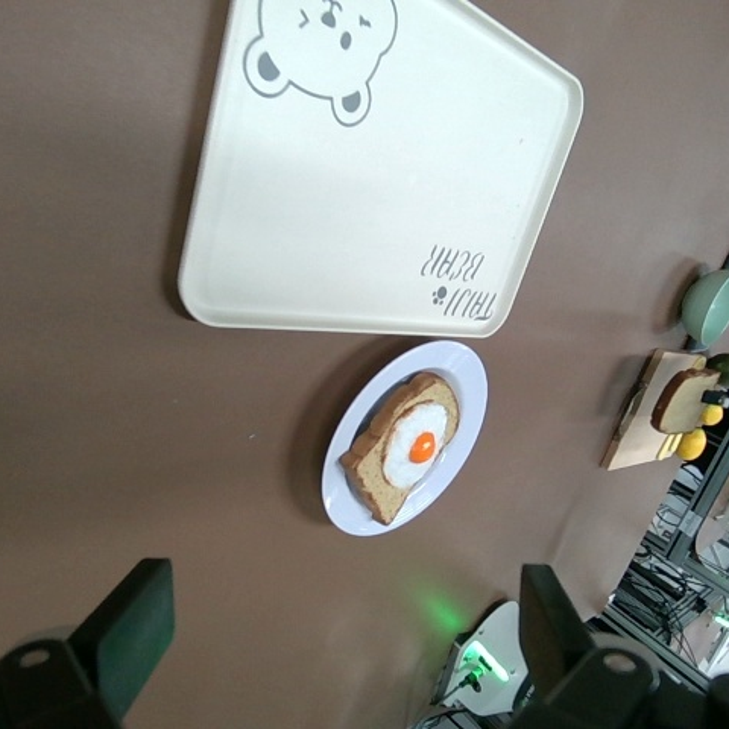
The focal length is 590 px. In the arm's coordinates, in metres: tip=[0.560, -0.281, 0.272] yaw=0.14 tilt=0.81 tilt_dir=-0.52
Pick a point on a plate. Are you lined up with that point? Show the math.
Plate: pixel (451, 360)
Going straight down, the gripper lands at: (63, 294)
Gap right in the picture ≈ 0.315 m
Gap up in the picture ≈ -0.159 m
Picture right, in the arm's axes = (cos(yaw), sin(yaw)) = (cos(0.14), sin(0.14)) = (0.990, 0.140)
Picture up, in the arm's axes = (-sin(yaw), cos(yaw)) = (-0.140, 0.990)
Move = gap right × picture right + gap up × picture up = 0.315 × (0.990, 0.140) + (-0.159) × (-0.140, 0.990) = (0.334, -0.113) m
Target = tip + move = (0.560, -0.281) + (0.334, -0.113) = (0.894, -0.394) m
Length of the move = √(0.334² + (-0.113)²) = 0.353 m
Lined up (within 0.02 m)? 0.353 ≥ 0.02, so no
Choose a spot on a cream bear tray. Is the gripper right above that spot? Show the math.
Cream bear tray: pixel (388, 143)
Going straight down, the gripper lands at: (63, 294)
Gap right in the picture ≈ 0.251 m
Gap up in the picture ≈ 0.052 m
Picture right, in the arm's axes = (cos(yaw), sin(yaw)) = (cos(0.14), sin(0.14)) = (0.990, 0.140)
Picture up, in the arm's axes = (-sin(yaw), cos(yaw)) = (-0.140, 0.990)
Move = gap right × picture right + gap up × picture up = 0.251 × (0.990, 0.140) + 0.052 × (-0.140, 0.990) = (0.241, 0.087) m
Target = tip + move = (0.560, -0.281) + (0.241, 0.087) = (0.801, -0.194) m
Length of the move = √(0.241² + 0.087²) = 0.256 m
Lined up (within 0.02 m)? 0.256 ≥ 0.02, so no
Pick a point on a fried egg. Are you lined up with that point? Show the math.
Fried egg: pixel (415, 444)
Going straight down, the gripper lands at: (63, 294)
Gap right in the picture ≈ 0.245 m
Gap up in the picture ≈ -0.214 m
Picture right, in the arm's axes = (cos(yaw), sin(yaw)) = (cos(0.14), sin(0.14)) = (0.990, 0.140)
Picture up, in the arm's axes = (-sin(yaw), cos(yaw)) = (-0.140, 0.990)
Move = gap right × picture right + gap up × picture up = 0.245 × (0.990, 0.140) + (-0.214) × (-0.140, 0.990) = (0.273, -0.178) m
Target = tip + move = (0.560, -0.281) + (0.273, -0.178) = (0.833, -0.459) m
Length of the move = √(0.273² + (-0.178)²) = 0.326 m
Lined up (within 0.02 m)? 0.326 ≥ 0.02, so no
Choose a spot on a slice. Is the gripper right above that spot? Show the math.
Slice: pixel (377, 454)
Going straight down, the gripper lands at: (63, 294)
Gap right in the picture ≈ 0.203 m
Gap up in the picture ≈ -0.208 m
Picture right, in the arm's axes = (cos(yaw), sin(yaw)) = (cos(0.14), sin(0.14)) = (0.990, 0.140)
Picture up, in the arm's axes = (-sin(yaw), cos(yaw)) = (-0.140, 0.990)
Move = gap right × picture right + gap up × picture up = 0.203 × (0.990, 0.140) + (-0.208) × (-0.140, 0.990) = (0.230, -0.177) m
Target = tip + move = (0.560, -0.281) + (0.230, -0.177) = (0.790, -0.458) m
Length of the move = √(0.230² + (-0.177)²) = 0.290 m
Lined up (within 0.02 m)? 0.290 ≥ 0.02, so no
